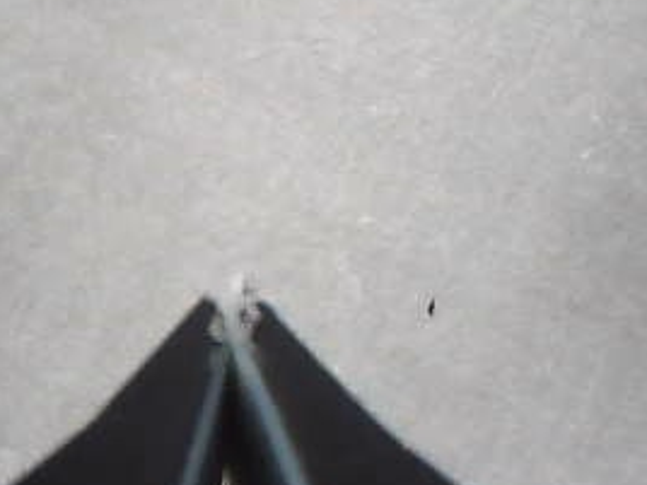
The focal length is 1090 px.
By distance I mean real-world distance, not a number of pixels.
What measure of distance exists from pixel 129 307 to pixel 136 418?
12.52 inches

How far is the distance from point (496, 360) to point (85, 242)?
6.32 inches

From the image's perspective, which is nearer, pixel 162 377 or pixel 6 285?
pixel 162 377

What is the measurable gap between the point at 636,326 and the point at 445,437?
84 mm

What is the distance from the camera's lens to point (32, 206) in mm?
415

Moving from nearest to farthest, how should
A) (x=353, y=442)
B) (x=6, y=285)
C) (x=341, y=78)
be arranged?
(x=353, y=442) < (x=6, y=285) < (x=341, y=78)

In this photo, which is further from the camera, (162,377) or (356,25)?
(356,25)

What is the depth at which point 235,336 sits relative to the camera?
0.12 metres

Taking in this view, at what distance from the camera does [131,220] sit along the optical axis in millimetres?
417

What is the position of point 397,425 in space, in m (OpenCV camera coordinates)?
(0.026, 0.066, 0.412)

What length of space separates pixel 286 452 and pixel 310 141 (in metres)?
0.34

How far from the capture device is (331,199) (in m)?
0.43

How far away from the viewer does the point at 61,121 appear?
0.42 meters

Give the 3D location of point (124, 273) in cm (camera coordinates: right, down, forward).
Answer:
(-7.6, 1.2, 41.3)

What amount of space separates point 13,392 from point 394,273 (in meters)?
0.15

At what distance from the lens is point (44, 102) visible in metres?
0.42

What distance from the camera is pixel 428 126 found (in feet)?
1.42

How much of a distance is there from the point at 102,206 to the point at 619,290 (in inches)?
7.85

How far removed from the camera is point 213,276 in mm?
416

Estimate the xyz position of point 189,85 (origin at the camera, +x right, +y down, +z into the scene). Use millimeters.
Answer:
(-53, -63, 429)

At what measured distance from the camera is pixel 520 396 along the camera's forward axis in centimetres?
41.7

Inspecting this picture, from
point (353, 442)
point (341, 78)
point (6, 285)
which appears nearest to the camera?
point (353, 442)
